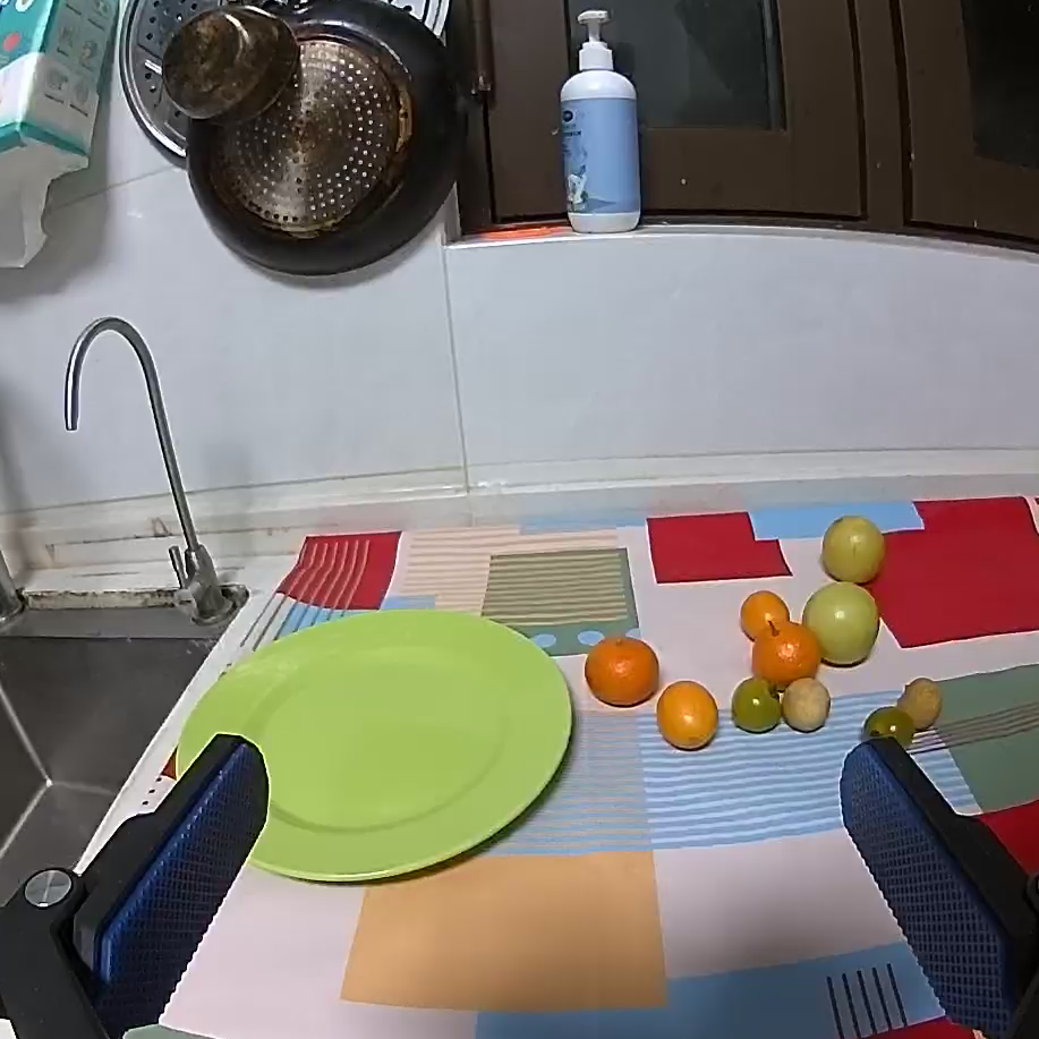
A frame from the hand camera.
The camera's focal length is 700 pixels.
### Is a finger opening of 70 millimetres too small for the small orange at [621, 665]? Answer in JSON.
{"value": false}

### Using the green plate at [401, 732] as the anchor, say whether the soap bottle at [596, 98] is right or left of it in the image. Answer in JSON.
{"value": "right"}

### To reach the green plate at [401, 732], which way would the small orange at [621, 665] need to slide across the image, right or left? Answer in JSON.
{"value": "left"}

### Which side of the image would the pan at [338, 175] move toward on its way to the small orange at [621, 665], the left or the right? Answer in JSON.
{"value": "right"}

